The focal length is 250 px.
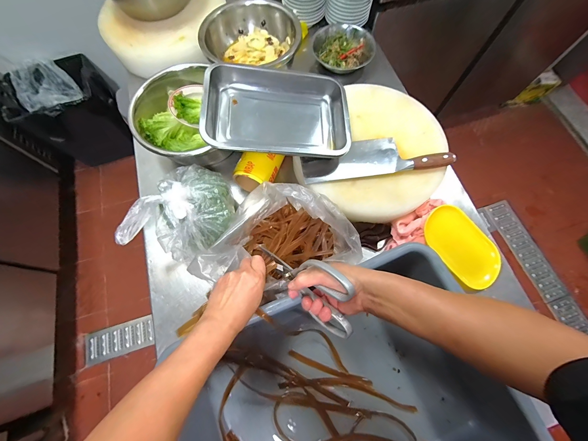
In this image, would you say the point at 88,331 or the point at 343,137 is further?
the point at 88,331

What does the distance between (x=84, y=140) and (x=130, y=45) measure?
81.1 cm

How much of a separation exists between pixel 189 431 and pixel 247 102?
2.146 feet

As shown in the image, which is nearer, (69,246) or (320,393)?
(320,393)

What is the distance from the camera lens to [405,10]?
48.14 inches

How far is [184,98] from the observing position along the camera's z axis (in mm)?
600

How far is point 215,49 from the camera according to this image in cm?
65.0

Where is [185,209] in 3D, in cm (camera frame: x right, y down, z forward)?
(-18.8, -2.0, 42.8)

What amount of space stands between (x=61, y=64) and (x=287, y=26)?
3.636 feet

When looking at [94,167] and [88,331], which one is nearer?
[88,331]

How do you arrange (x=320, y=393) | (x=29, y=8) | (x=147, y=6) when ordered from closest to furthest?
(x=320, y=393) < (x=147, y=6) < (x=29, y=8)

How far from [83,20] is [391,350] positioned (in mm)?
1629

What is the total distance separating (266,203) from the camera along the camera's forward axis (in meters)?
0.469

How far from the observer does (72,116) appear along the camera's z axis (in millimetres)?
1103

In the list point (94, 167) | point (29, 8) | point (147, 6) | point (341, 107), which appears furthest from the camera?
point (94, 167)

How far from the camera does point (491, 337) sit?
0.839 feet

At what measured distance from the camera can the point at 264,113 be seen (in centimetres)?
58.9

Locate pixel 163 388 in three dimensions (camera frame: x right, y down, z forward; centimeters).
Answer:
(-14.2, 18.2, 26.9)

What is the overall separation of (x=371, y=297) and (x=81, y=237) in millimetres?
1571

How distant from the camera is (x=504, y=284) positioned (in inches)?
21.03

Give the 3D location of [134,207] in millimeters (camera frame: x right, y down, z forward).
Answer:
(-274, -22, 425)

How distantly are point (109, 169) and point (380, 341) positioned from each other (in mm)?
1612

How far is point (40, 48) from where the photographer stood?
1031mm
